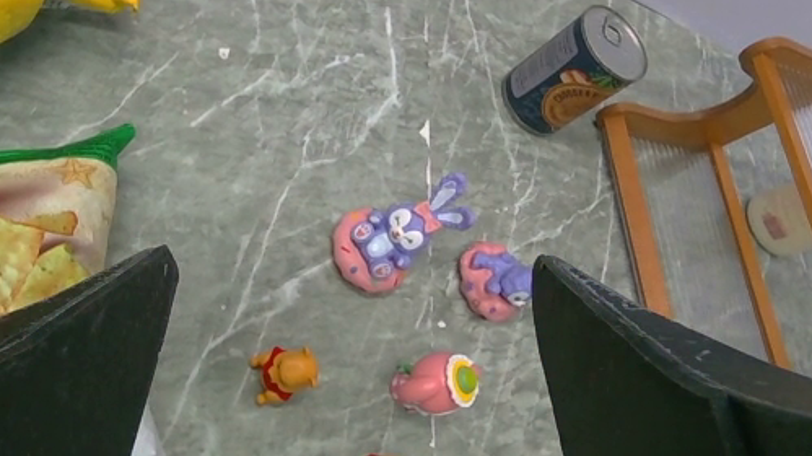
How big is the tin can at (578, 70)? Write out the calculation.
Physical span ≈ 12.5 cm
Edges: (517, 119), (632, 28)
Span in pixels = √((632 - 517)² + (119 - 28)²) = 147 px
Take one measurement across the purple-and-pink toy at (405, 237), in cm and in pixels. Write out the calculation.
Physical span ≈ 9.9 cm
Edges: (336, 264), (471, 213)
Span in pixels = √((471 - 336)² + (264 - 213)²) = 144 px
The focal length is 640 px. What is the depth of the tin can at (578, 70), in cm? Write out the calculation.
Distance from the camera = focal length × physical span / span in pixels = 640 × 12.5 / 147 = 54.4 cm
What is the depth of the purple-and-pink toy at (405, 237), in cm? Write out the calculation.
Distance from the camera = focal length × physical span / span in pixels = 640 × 9.9 / 144 = 44.0 cm
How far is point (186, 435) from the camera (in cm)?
36.2
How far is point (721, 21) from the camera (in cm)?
84.3
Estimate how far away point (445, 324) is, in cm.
47.5
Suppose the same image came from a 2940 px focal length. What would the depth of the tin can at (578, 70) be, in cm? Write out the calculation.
Distance from the camera = focal length × physical span / span in pixels = 2940 × 12.5 / 147 = 250.0 cm
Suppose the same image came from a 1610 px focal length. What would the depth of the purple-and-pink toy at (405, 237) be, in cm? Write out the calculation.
Distance from the camera = focal length × physical span / span in pixels = 1610 × 9.9 / 144 = 110.7 cm
